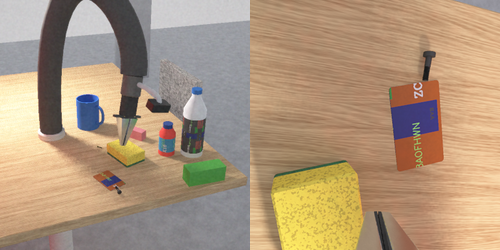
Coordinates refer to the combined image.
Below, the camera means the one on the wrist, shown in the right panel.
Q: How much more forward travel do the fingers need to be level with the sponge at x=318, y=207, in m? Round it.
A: ~0.02 m.
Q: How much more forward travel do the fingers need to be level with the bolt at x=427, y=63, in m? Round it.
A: ~0.09 m.
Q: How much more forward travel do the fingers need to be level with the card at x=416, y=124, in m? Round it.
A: ~0.09 m.
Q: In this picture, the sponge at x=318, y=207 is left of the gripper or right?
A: Left.
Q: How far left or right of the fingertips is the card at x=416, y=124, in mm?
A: 49 mm to the right.
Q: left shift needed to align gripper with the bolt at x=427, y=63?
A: No.
